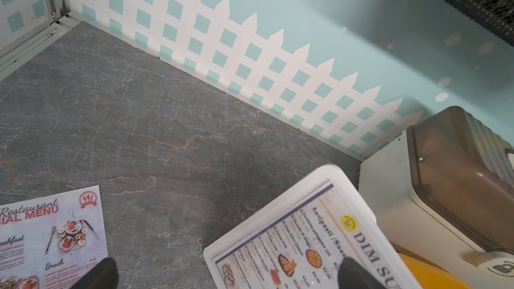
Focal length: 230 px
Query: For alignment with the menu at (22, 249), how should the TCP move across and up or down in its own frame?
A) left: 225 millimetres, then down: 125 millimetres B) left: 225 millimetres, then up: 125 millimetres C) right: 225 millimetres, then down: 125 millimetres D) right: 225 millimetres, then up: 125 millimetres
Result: A)
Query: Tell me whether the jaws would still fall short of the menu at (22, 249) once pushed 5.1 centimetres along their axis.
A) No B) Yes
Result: B)
